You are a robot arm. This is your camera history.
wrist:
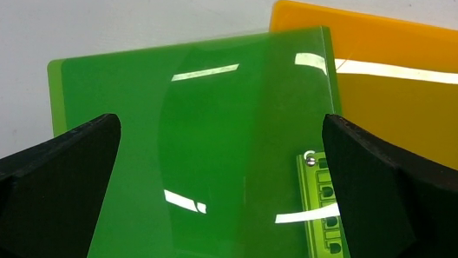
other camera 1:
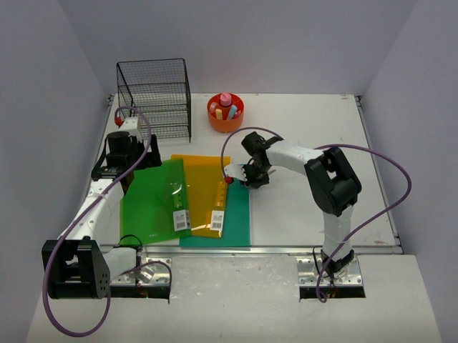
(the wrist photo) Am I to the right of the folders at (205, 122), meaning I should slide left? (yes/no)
yes
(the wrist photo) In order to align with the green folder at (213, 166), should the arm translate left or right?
left
